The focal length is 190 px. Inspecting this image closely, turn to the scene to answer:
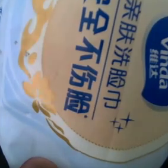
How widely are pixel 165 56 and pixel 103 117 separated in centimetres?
2.6

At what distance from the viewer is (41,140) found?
0.065 metres

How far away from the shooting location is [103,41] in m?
0.056

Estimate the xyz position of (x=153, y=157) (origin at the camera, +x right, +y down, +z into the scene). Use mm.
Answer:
(25, 27, 74)

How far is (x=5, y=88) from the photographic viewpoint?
64mm

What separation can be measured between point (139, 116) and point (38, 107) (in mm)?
33

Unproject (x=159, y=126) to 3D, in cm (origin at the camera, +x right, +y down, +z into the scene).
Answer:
(2.6, 1.5, 7.0)

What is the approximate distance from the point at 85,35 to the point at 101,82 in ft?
0.047

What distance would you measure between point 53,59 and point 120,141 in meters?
0.035

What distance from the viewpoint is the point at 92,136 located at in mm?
63

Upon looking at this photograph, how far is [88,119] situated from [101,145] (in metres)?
0.011

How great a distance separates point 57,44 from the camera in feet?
0.183

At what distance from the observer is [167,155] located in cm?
7.9

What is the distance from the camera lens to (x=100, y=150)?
0.214 feet

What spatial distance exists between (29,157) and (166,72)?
0.180ft

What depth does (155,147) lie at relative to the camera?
7.2 centimetres

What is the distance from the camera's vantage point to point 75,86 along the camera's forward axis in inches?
2.31

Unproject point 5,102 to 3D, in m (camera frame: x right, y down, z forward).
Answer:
(-0.028, 0.007, 0.065)
